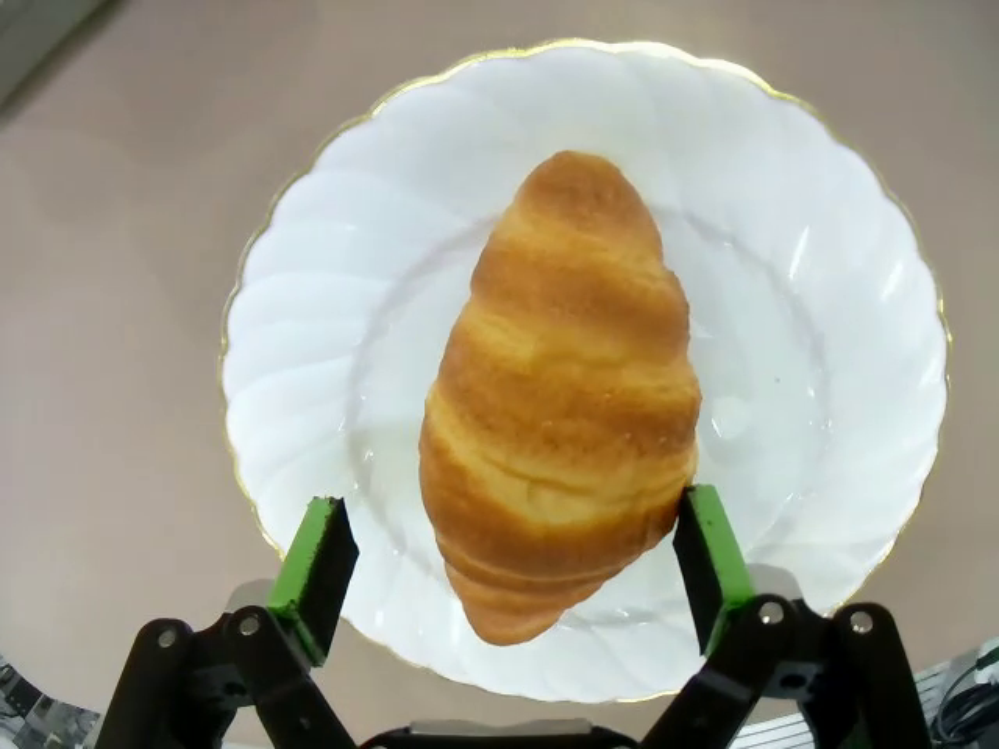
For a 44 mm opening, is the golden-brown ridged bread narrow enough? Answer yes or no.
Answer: No.
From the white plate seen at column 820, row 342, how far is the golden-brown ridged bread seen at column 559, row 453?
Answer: 79 mm.
